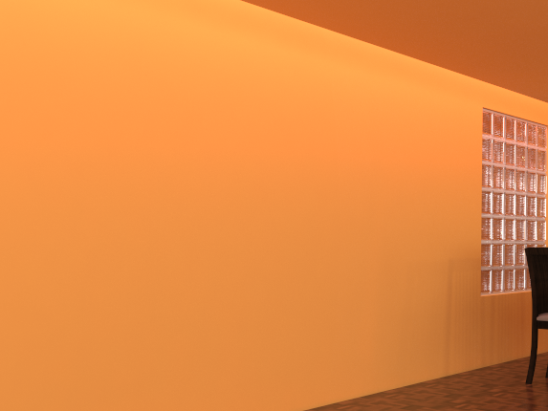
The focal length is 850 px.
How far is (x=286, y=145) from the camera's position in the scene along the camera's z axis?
402cm

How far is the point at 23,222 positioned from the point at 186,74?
3.19ft

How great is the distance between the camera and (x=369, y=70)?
14.9 feet

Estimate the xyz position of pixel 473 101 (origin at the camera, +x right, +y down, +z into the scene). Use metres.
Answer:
(1.29, -0.67, 5.44)

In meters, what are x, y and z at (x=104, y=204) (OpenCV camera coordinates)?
(-0.63, 0.00, 3.21)

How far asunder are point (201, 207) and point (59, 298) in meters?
0.77

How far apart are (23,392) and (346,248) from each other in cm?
193

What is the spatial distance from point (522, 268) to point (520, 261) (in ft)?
0.17

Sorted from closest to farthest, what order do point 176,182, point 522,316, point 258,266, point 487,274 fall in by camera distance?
point 176,182, point 258,266, point 487,274, point 522,316

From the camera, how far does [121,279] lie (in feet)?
10.7

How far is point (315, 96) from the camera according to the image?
4.19 metres

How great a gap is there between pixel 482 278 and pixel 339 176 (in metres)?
1.72

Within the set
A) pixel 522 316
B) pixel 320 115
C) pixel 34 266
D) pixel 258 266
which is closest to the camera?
pixel 34 266

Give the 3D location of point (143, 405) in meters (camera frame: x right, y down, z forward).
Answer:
(-0.51, 0.79, 3.34)

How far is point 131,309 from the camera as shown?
3.30 metres

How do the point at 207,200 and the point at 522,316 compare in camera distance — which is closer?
the point at 207,200

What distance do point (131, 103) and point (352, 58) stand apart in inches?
59.6

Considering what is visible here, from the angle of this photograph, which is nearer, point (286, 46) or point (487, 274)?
point (286, 46)

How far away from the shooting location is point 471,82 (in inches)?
214

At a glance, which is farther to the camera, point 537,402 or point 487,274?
point 487,274

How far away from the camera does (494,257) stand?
569 centimetres

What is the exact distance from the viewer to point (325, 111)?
167 inches

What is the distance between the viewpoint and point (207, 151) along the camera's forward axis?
3.62 meters
